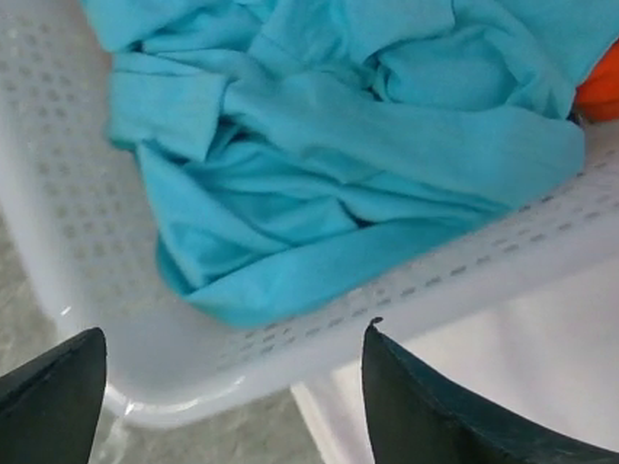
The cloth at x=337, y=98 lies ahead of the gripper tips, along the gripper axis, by 0.126 m.
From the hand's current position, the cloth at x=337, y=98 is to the right.
